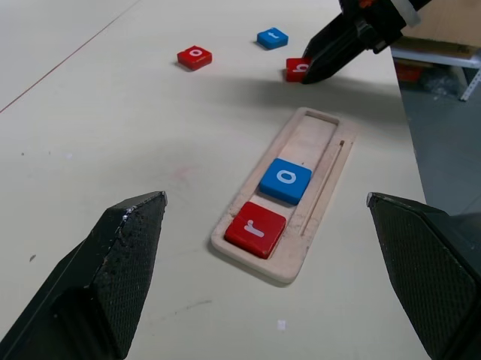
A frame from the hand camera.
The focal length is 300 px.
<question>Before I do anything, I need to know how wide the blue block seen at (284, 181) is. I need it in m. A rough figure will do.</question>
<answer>0.03 m</answer>
